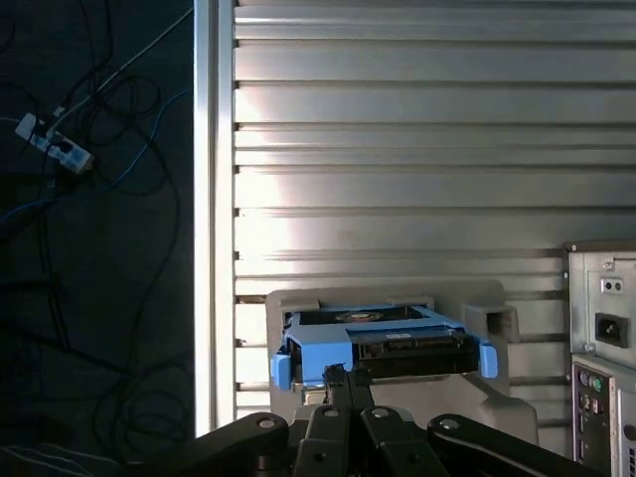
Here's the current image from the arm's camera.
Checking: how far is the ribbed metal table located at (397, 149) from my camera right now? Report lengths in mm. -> 365 mm.
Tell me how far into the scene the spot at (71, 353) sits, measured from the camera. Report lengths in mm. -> 1126 mm.
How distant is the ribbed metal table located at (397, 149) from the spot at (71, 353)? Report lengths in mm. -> 1168 mm.
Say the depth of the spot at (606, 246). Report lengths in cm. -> 31.0 cm.
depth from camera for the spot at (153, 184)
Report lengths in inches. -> 45.8 in.
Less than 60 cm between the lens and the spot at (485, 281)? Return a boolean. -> True
